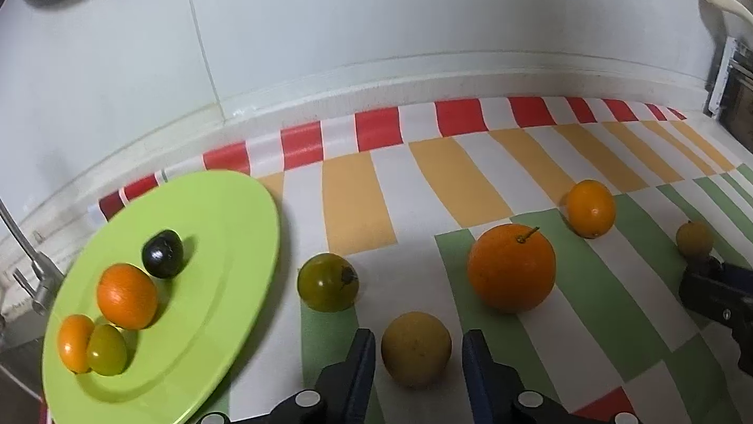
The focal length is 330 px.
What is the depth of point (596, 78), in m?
0.288
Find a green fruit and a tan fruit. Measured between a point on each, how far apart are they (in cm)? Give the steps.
Green fruit: at (326, 284), depth ≈ 13.5 cm
Tan fruit: at (417, 341), depth ≈ 11.4 cm
Offset across the image ≈ 4.3 cm
Depth offset = 13.5 - 11.4 = 2.1 cm
Distance = sqrt(offset across the image^2 + depth offset^2) = sqrt(4.3^2 + 2.1^2) = 4.8 cm
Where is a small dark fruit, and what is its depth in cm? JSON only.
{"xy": [162, 251], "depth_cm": 15.0}
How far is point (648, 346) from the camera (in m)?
0.126
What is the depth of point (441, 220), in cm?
19.0
